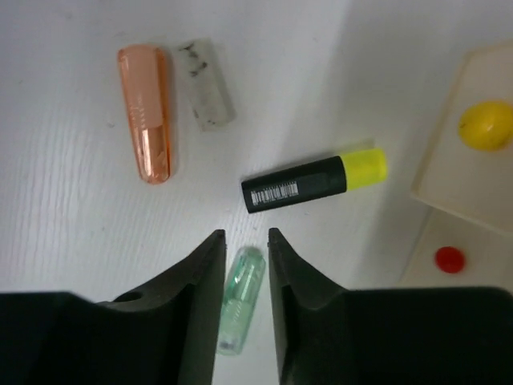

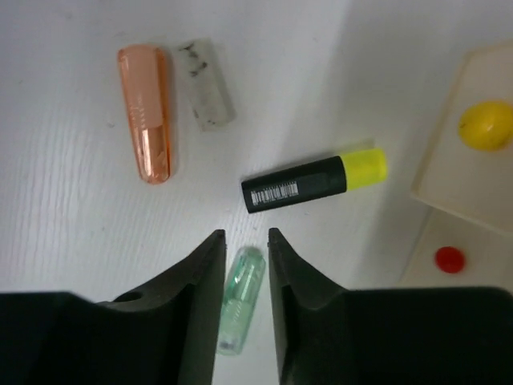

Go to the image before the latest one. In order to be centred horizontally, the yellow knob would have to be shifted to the left.
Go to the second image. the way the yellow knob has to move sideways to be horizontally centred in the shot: left.
